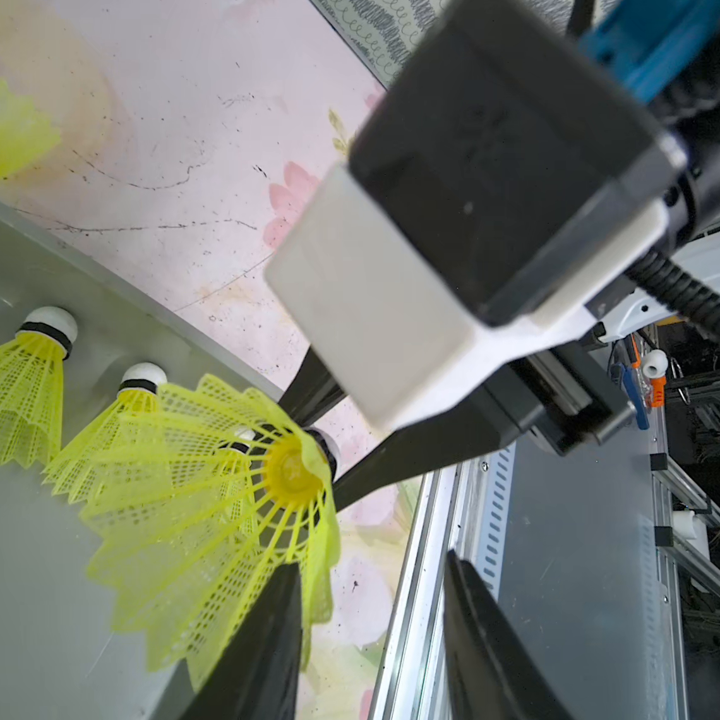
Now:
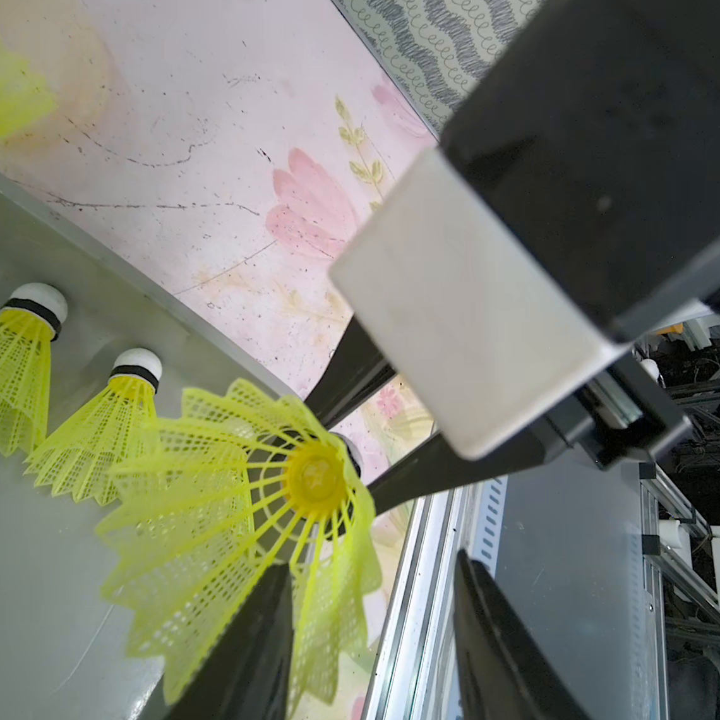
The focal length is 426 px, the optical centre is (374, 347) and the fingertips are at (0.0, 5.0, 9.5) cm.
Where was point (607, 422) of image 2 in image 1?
[562, 409]
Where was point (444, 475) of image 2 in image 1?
[408, 464]
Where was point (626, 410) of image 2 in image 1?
[576, 396]
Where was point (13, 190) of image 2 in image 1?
[21, 222]
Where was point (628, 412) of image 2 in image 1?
[578, 399]
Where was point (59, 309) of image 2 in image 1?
[69, 329]
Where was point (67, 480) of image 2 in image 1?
[82, 489]
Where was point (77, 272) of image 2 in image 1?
[84, 294]
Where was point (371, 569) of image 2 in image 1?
[336, 553]
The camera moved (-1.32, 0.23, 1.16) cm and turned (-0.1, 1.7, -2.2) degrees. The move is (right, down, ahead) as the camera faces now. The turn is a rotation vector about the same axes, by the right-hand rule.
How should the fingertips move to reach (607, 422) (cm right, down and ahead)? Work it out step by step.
In image 1: (562, 409)
Lens distortion: small
With the camera's turn undone = (562, 409) rotated by (0.1, -1.7, 2.2) degrees = (545, 414)
Disparity in x = 545 - 607 = -62 px
Pixels from centre = 545 - 374 = 171 px
Depth = (focal length · move right - pixels from centre · move ahead) / disparity = (426 · (-1.32) - 171 · 1.16) / (-62) = (-562.32 - 198.36) / (-62) = -760.68 / (-62) = 12.3 cm
Right of the camera ≈ 6.8 cm
Down from the camera ≈ 2.0 cm
Offset = (right, down, depth) - fingertips = (6.8, 2.0, 12.3) - (0.0, 5.0, 9.5) = (6.8, -3.0, 2.8) cm
Between the fingers? no
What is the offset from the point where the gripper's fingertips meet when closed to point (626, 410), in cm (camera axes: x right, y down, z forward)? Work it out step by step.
In image 1: (576, 396)
Lens distortion: small
With the camera's turn undone = (576, 396) rotated by (0.1, -1.7, 2.2) degrees = (559, 402)
Disparity in x = 559 - 626 = -67 px
Pixels from centre = 559 - 374 = 185 px
Depth = (focal length · move right - pixels from centre · move ahead) / disparity = (426 · (-1.32) - 185 · 1.16) / (-67) = (-562.32 - 214.6) / (-67) = -776.92 / (-67) = 11.6 cm
Right of the camera = (x - centre x) · depth / focal length = (626 - 374) · 11.6 / 426 = 6.9 cm
Down from the camera = (y - centre y) · depth / focal length = (410 - 347) · 11.6 / 426 = 1.7 cm
Offset = (right, down, depth) - fingertips = (6.9, 1.7, 11.6) - (0.0, 5.0, 9.5) = (6.9, -3.3, 2.1) cm
Between the fingers? no
